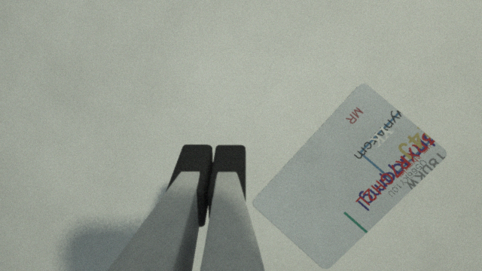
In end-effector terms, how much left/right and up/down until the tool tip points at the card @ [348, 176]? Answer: Right by 6.4 cm and down by 3.3 cm
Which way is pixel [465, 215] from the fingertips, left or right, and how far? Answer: Right by 11.9 cm
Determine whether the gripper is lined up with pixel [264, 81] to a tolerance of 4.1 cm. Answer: Yes
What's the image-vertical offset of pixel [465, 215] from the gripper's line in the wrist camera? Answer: Down by 4.6 cm
